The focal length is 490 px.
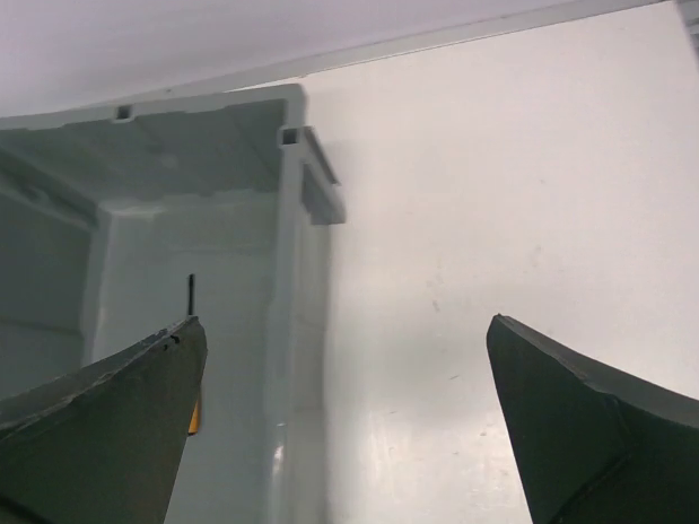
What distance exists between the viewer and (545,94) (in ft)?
1.646

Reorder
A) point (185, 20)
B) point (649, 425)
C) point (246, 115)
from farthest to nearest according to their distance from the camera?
point (185, 20) → point (246, 115) → point (649, 425)

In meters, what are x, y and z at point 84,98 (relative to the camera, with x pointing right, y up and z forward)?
(-0.329, 0.202, 0.606)

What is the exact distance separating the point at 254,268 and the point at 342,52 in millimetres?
269

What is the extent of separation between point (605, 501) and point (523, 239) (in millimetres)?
407

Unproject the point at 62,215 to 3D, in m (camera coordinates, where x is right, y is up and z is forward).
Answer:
(-0.289, 0.047, 0.490)

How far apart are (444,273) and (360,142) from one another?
0.169 m

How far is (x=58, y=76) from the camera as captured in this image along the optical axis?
564mm

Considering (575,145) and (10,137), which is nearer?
(10,137)

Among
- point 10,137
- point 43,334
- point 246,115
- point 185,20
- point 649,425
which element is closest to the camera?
point 649,425

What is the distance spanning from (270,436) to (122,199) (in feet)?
1.173

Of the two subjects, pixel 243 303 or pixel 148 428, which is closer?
pixel 148 428

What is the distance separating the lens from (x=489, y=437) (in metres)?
0.425

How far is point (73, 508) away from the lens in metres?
0.080

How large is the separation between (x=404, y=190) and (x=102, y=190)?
317mm

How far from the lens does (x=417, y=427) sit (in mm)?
438

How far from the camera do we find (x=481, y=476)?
41.8 centimetres

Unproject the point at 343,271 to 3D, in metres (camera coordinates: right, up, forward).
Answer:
(-0.006, -0.010, 0.490)

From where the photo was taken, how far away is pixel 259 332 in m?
0.486

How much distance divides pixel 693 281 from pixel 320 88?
1.379 ft

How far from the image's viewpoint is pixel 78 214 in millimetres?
512

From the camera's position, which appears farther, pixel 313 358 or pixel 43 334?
pixel 43 334

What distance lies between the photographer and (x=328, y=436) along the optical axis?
1.474 feet
